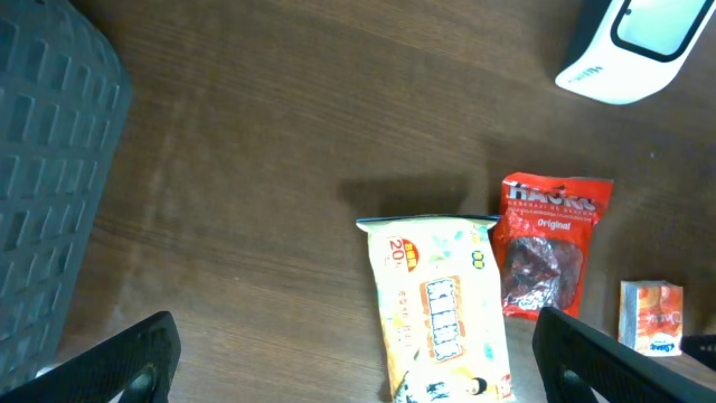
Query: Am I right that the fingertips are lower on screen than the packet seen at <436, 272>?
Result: yes
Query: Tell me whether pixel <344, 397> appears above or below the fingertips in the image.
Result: below
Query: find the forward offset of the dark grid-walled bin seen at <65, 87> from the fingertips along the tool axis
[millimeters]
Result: 176 mm
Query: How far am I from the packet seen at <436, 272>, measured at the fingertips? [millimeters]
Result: 261 mm
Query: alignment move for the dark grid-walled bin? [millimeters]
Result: left: 194 mm / up: 35 mm
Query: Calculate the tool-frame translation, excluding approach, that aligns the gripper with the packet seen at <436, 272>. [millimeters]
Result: right: 74 mm / down: 139 mm
